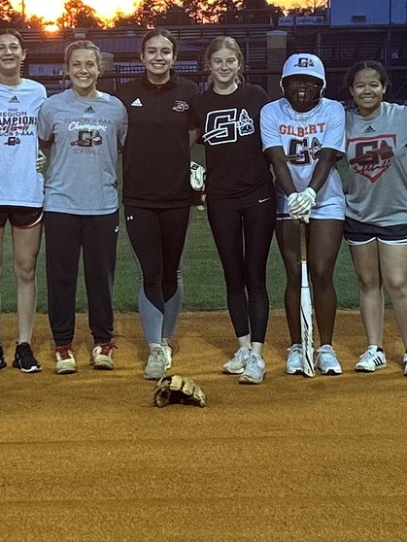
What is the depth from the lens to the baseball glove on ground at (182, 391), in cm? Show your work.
Opposite edges: (152, 395), (205, 394)
Physical size across the line of sight ≈ 27.2 cm
Size in the image = √((205 - 152)² + (395 - 394)²) = 53 px
Focal length ≈ 990 px
Distance = focal length · physical size / size in the image = 990 · 27.2 / 53 = 508.1 cm
